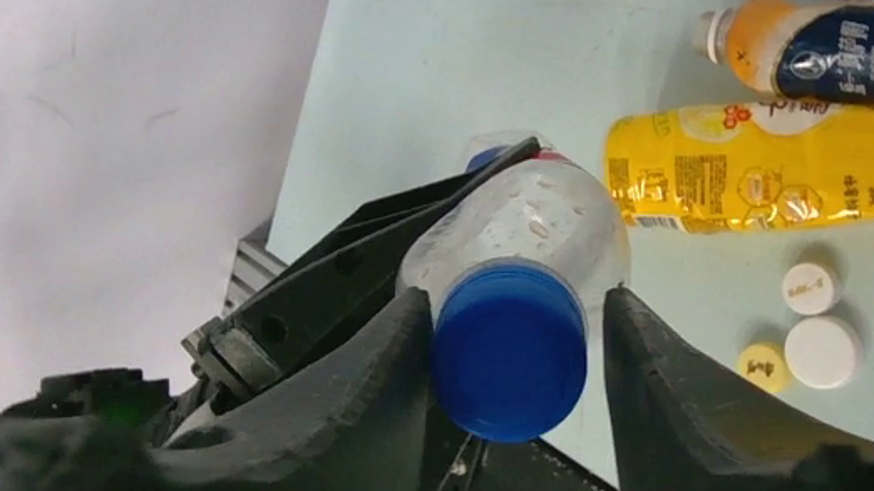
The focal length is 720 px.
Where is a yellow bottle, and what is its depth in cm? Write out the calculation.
Pixel: (787, 163)
Opposite edges: (817, 102), (823, 225)
Size in the image = sqrt((823 - 817)^2 + (225 - 102)^2) = 123 px
Real size: about 6.3 cm
Distance from the camera = focal length * real size / size in the image = 720 * 6.3 / 123 = 36.9 cm
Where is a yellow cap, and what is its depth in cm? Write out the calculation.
Pixel: (757, 359)
Opposite edges: (743, 351), (788, 379)
Size in the image = sqrt((788 - 743)^2 + (379 - 351)^2) = 53 px
Real size: about 2.9 cm
Distance from the camera = focal length * real size / size in the image = 720 * 2.9 / 53 = 39.4 cm
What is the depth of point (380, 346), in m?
0.109
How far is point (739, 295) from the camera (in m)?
0.435
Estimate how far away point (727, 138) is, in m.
0.395
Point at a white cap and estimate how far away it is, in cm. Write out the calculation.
Pixel: (822, 342)
Opposite edges: (786, 352), (863, 352)
Size in the image = 863 - 786 = 77 px
Real size: about 4.0 cm
Distance from the camera = focal length * real size / size in the image = 720 * 4.0 / 77 = 37.4 cm
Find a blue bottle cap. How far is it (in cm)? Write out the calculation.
Pixel: (511, 339)
Opposite edges: (509, 262), (509, 441)
Size in the image = 441 - 262 = 179 px
Real size: about 3.5 cm
Distance from the camera = focal length * real size / size in the image = 720 * 3.5 / 179 = 14.1 cm
